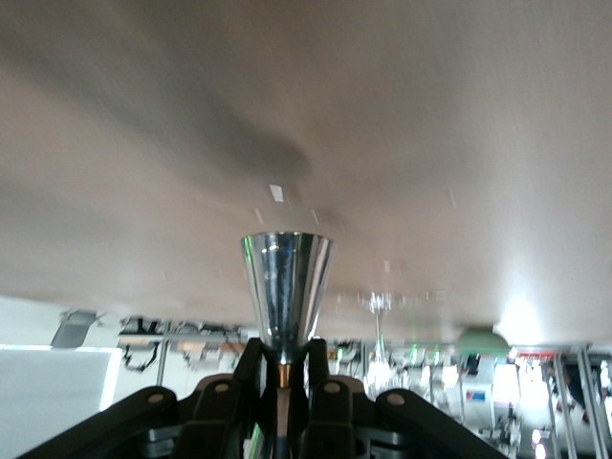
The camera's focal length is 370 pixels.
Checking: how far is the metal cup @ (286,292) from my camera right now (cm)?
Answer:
13.7 cm
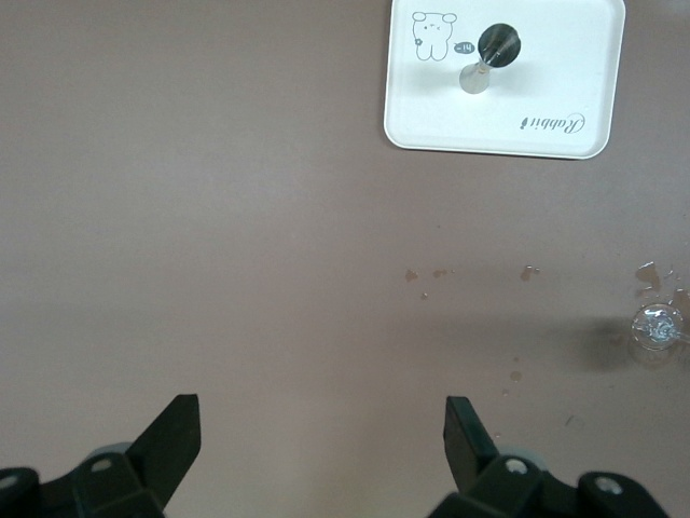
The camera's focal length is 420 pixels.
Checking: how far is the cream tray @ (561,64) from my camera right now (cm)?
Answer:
56.5 cm
